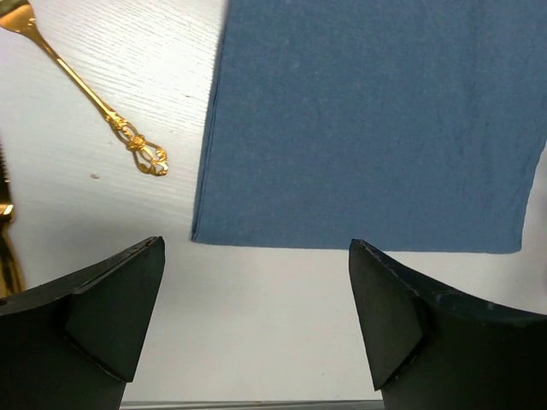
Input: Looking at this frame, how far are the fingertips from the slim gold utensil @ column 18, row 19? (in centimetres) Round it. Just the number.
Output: 24
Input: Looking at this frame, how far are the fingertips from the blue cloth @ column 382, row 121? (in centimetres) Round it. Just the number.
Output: 28
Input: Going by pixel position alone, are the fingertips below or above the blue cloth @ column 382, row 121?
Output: below
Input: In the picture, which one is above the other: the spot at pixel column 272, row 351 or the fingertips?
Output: the fingertips
